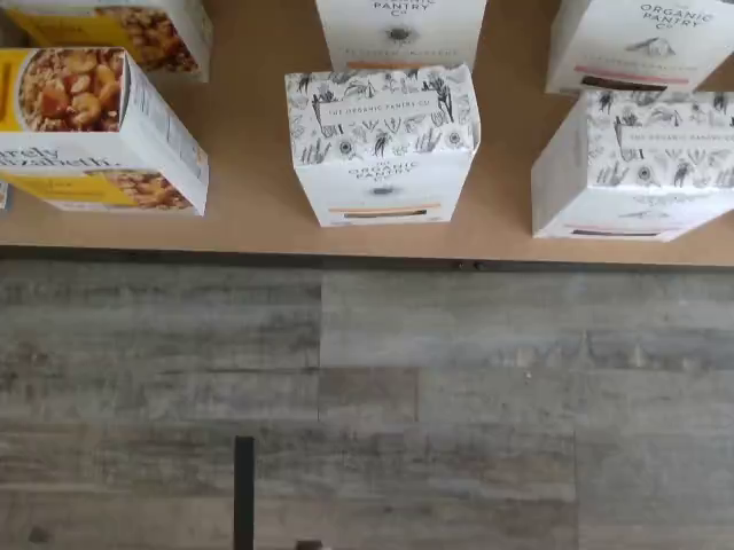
Looking at this photo, is the spot at (16,368) or the spot at (353,108) farther from where the picture was taken? Answer in JSON.
Answer: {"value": "spot at (16,368)"}
Please tell me the depth of the spot at (132,275) as seen from the camera. Answer in cm. Answer in JSON.
Answer: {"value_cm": 70.1}
Report the depth value at the spot at (51,401). Answer in cm. Answer in JSON.
Answer: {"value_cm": 68.4}
How distant is the spot at (353,108) from the spot at (171,527) in cm? Answer in JSON.
Answer: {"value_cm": 44.4}
